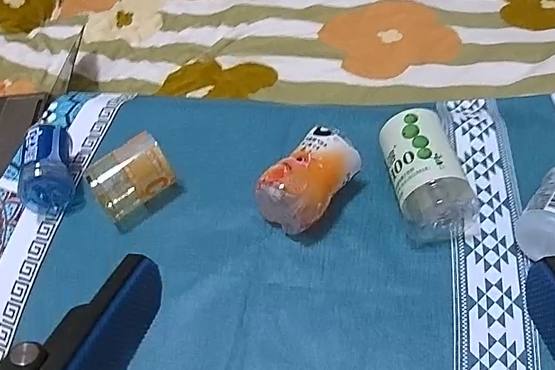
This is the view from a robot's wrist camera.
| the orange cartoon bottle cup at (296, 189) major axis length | 94 mm |
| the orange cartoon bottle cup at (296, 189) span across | 52 mm |
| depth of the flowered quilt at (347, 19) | 914 mm |
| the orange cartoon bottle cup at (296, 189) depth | 338 mm |
